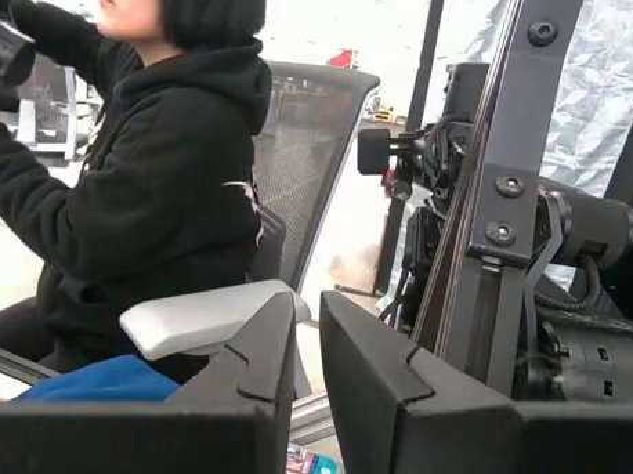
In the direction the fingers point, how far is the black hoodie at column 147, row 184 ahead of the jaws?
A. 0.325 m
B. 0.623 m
A
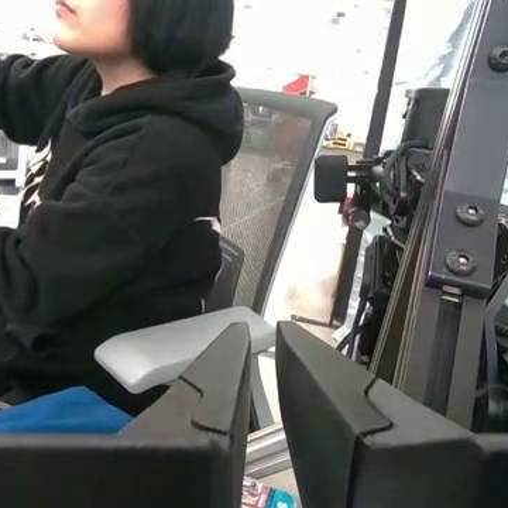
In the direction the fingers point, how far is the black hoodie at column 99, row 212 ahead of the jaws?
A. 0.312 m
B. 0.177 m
A
